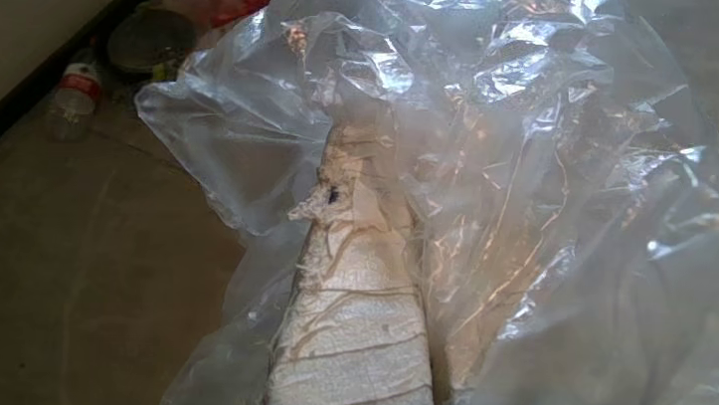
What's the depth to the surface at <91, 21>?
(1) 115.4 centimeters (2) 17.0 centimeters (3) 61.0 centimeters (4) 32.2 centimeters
(1)
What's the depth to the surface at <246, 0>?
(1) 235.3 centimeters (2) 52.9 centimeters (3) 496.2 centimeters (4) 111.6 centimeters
(4)
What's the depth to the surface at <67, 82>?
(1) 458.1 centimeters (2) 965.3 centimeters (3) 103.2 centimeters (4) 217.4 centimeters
(3)
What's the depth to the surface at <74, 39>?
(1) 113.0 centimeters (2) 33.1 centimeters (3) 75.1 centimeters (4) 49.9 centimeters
(1)
